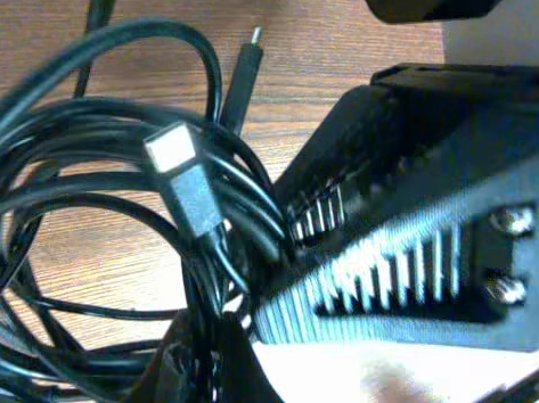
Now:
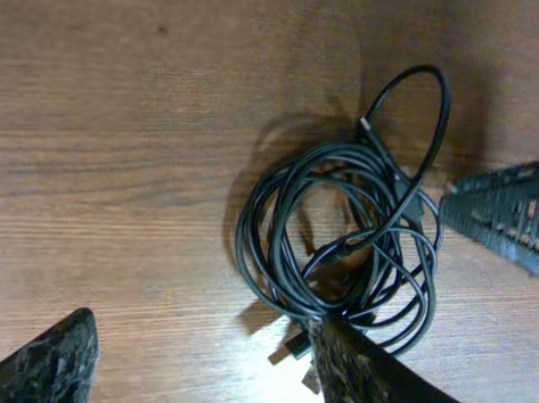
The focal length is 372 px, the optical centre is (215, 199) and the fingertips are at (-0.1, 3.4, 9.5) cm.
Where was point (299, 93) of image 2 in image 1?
[63, 36]
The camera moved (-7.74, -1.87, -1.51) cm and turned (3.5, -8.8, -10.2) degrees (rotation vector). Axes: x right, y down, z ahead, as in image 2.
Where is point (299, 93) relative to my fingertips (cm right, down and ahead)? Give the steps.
Same point in image 1: (63, 36)
Lens distortion: small
Corrected for the turn = (63, 36) rotated by (-3.5, 8.8, 10.2) degrees = (155, 51)
Shift in x = 155 - 299 = -144 px
Pixels from centre = 155 - 215 = -60 px
Depth = (focal length * move right - pixels from centre * move ahead) / shift = (372 * (-7.74) - (-60) * (-1.51)) / (-144) = (-2879.28 - 90.6) / (-144) = -2969.88 / (-144) = 20.6 cm
Right of the camera = (x - centre x) * depth / focal length = (299 - 215) * 20.6 / 372 = 4.7 cm
Down from the camera = (y - centre y) * depth / focal length = (93 - 199) * 20.6 / 372 = -5.9 cm
Offset = (right, down, depth) - fingertips = (4.7, -5.9, 20.6) - (-0.1, 3.4, 9.5) = (4.8, -9.3, 11.1) cm
Between the fingers? no
